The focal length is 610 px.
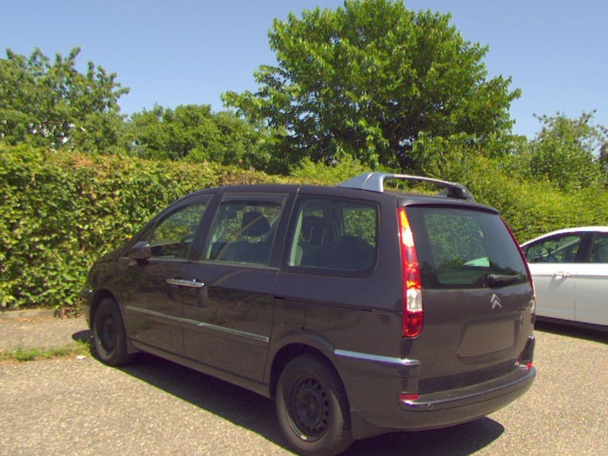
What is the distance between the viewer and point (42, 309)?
7.64 metres

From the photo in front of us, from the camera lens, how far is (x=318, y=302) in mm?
3846

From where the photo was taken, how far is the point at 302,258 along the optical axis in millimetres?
4174

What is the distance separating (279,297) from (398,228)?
0.97 m

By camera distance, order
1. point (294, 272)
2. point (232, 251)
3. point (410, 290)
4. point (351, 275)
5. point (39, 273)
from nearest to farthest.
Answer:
1. point (410, 290)
2. point (351, 275)
3. point (294, 272)
4. point (232, 251)
5. point (39, 273)

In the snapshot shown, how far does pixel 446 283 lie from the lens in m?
3.64

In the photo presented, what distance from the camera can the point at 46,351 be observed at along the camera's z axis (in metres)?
6.01

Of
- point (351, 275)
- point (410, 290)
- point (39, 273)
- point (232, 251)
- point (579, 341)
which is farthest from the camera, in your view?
point (579, 341)

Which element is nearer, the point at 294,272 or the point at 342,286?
the point at 342,286

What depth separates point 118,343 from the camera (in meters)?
5.77

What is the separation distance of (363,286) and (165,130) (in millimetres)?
36571

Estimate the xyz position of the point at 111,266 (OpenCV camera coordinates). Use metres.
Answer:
(-1.86, 0.36, 5.94)

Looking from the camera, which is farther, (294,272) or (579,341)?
(579,341)

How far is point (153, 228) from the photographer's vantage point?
18.3ft

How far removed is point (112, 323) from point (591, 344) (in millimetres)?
6213

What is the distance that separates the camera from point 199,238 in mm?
4971

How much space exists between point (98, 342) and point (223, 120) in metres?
34.1

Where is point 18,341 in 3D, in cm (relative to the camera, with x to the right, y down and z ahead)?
(-284, 109, 615)

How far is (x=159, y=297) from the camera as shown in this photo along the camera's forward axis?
16.9ft

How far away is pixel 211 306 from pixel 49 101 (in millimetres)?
13905

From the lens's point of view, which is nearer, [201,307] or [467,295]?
[467,295]

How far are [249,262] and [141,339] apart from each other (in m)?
1.68

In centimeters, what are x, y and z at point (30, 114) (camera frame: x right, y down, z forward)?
(-736, -292, 1680)
